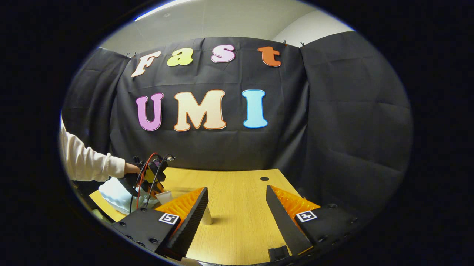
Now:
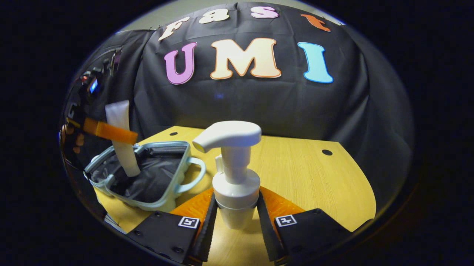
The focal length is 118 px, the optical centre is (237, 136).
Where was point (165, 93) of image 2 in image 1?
[137, 136]
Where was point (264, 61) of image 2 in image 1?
[213, 115]
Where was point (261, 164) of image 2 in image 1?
[214, 193]
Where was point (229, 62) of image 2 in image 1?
[187, 116]
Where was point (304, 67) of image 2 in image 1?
[244, 116]
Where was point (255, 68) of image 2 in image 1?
[206, 121]
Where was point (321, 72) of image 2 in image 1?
[257, 118]
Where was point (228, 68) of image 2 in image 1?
[187, 121]
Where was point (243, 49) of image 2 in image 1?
[198, 103]
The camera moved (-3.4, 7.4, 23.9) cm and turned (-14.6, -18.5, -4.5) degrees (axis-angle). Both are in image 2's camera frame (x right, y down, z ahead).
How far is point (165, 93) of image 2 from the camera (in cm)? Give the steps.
Same point in image 1: (137, 136)
Lens distortion: too large to triangulate
Estimated depth ≈ 64.6 cm
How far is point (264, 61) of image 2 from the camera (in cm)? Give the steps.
Same point in image 1: (213, 115)
Lens distortion: too large to triangulate
Estimated depth ≈ 47.6 cm
